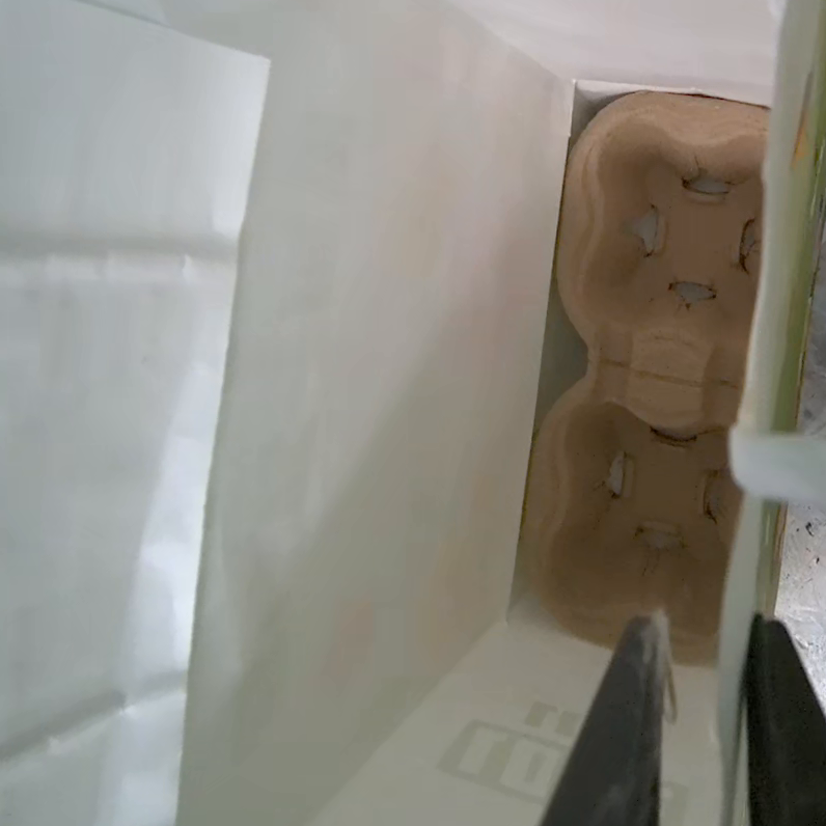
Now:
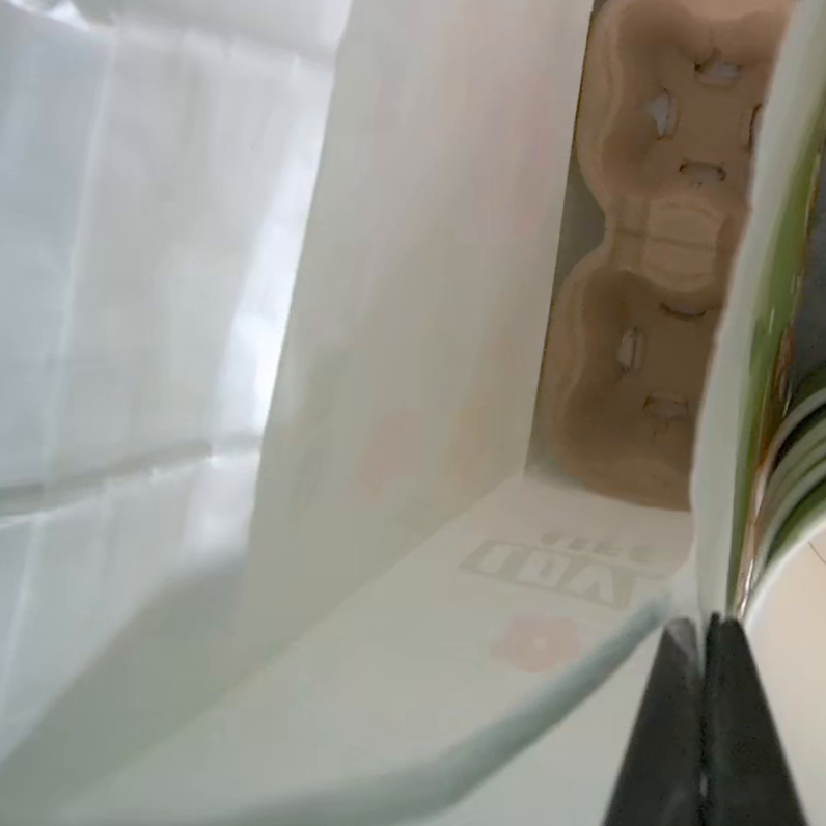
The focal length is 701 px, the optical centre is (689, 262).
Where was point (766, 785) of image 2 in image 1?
on the gripper
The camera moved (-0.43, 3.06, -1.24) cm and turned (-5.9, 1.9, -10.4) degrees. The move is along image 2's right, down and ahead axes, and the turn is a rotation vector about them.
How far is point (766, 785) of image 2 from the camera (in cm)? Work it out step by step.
Match in image 1: it moves with the camera, so can't triangulate
Estimated depth ≈ 6.7 cm
